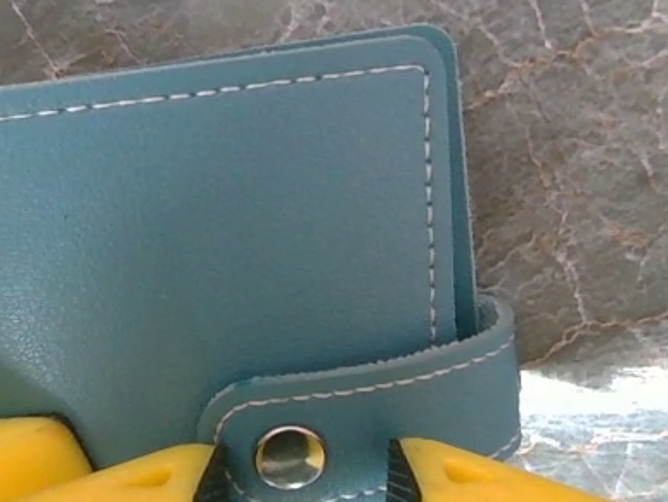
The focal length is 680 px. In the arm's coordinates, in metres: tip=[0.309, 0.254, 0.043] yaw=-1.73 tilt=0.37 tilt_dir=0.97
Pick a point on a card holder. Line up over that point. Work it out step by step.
Card holder: at (161, 238)
Where the gripper would land: (309, 468)
Error right in the image ≈ -0.019 m
Error up in the image ≈ 0.033 m
Image right, in the arm's axes = (cos(yaw), sin(yaw)) = (cos(-1.73), sin(-1.73)) = (-0.159, -0.987)
Image up, in the arm's axes = (-sin(yaw), cos(yaw)) = (0.987, -0.159)
Move = error right × image right + error up × image up = -0.019 × (-0.159, -0.987) + 0.033 × (0.987, -0.159) = (0.036, 0.014) m
New position = tip + move = (0.309, 0.254) + (0.036, 0.014) = (0.345, 0.268) m
Distance to move = √(0.036² + 0.014²) = 0.039 m
Already lined up (within 0.02 m)? 0.039 ≥ 0.02, so no
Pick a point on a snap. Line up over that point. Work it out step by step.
Snap: at (293, 452)
Where the gripper would land: (309, 468)
Error right in the image ≈ -0.001 m
Error up in the image ≈ 0.005 m
Image right, in the arm's axes = (cos(yaw), sin(yaw)) = (cos(-1.73), sin(-1.73)) = (-0.159, -0.987)
Image up, in the arm's axes = (-sin(yaw), cos(yaw)) = (0.987, -0.159)
Move = error right × image right + error up × image up = -0.001 × (-0.159, -0.987) + 0.005 × (0.987, -0.159) = (0.005, 0.000) m
New position = tip + move = (0.309, 0.254) + (0.005, 0.000) = (0.314, 0.254) m
Distance to move = √(0.005² + 0.000²) = 0.005 m
Already lined up (within 0.02 m)? 0.005 < 0.02, so yes
